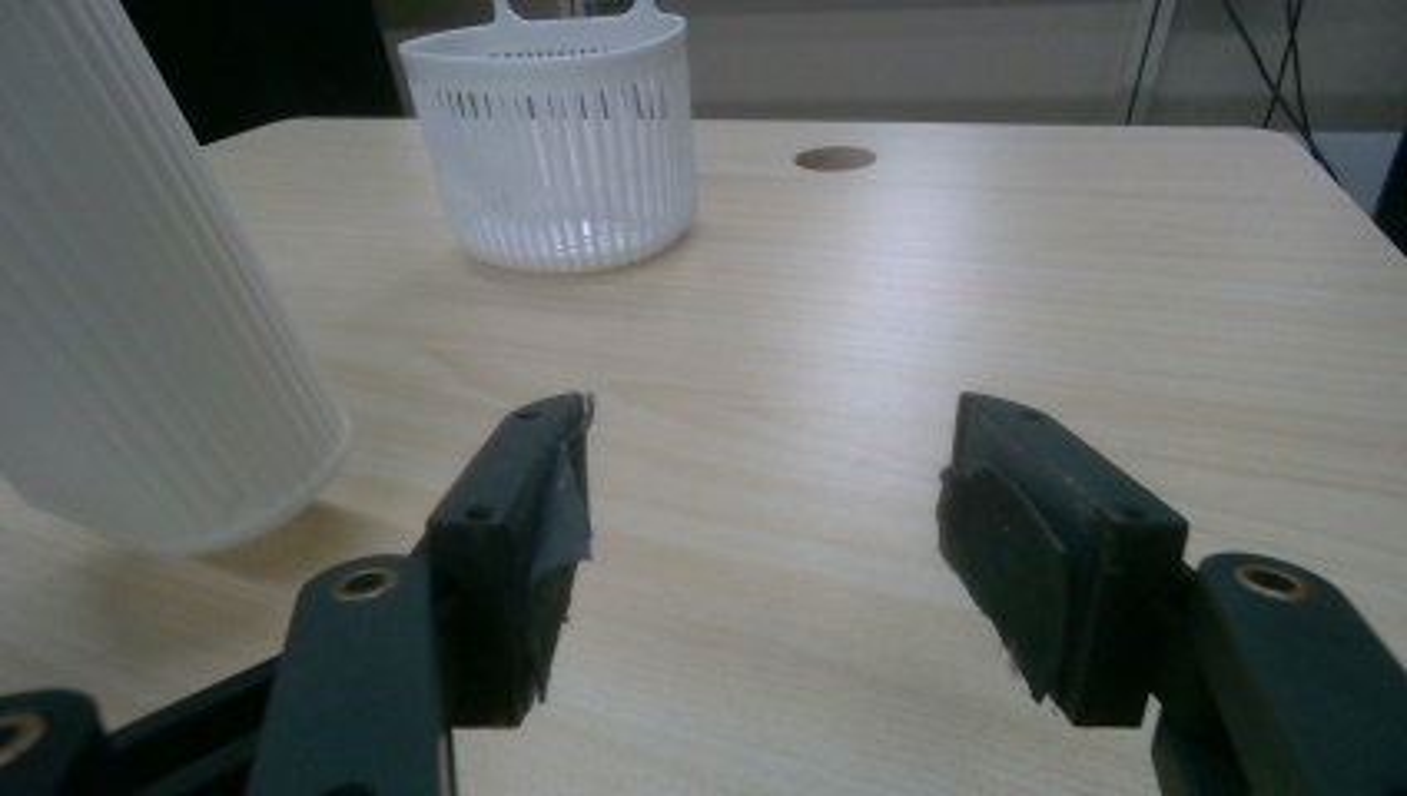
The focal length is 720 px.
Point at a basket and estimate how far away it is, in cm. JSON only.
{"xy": [549, 94], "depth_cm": 27.9}
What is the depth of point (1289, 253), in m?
0.301
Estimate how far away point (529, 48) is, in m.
0.361
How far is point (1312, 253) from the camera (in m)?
0.300
